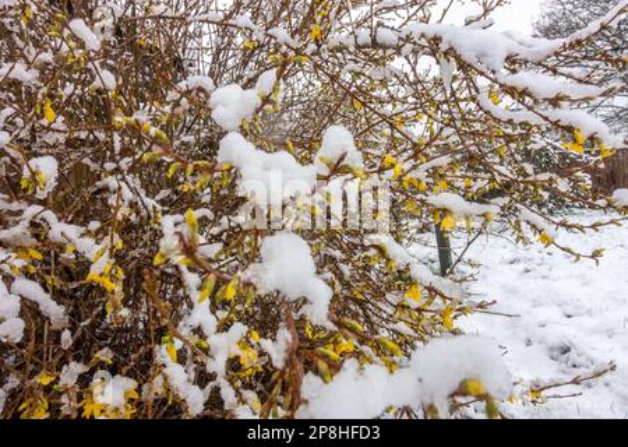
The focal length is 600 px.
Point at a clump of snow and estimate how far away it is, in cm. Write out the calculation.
Pixel: (409, 380)
Opposite edges: (300, 408), (501, 361)
Apparent size = √((501 − 300)² + (408 − 361)²) = 206 px
Real size ≈ 16.0 cm
Distance from the camera = focal length × real size ÷ apparent size = 600 × 16.0 ÷ 206 = 46.6 cm
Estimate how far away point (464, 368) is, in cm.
44.8
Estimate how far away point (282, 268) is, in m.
0.49
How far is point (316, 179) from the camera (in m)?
0.55
